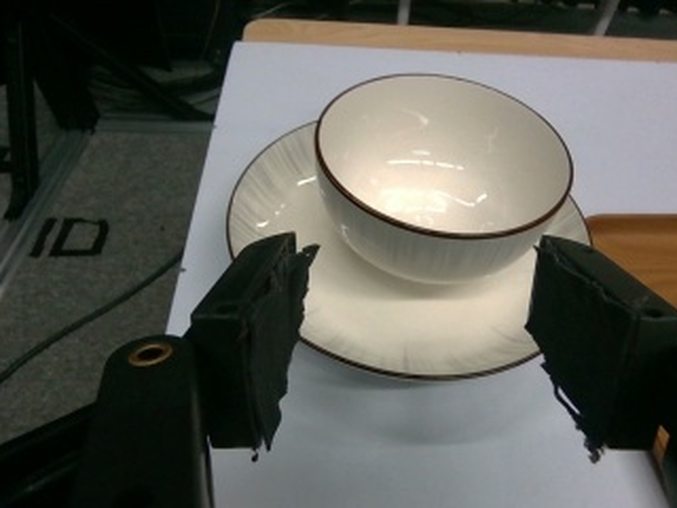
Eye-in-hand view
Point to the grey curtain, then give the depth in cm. Not found.
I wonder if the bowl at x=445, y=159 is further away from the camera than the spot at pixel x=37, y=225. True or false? False.
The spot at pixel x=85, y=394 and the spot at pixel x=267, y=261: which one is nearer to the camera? spot at pixel x=267, y=261
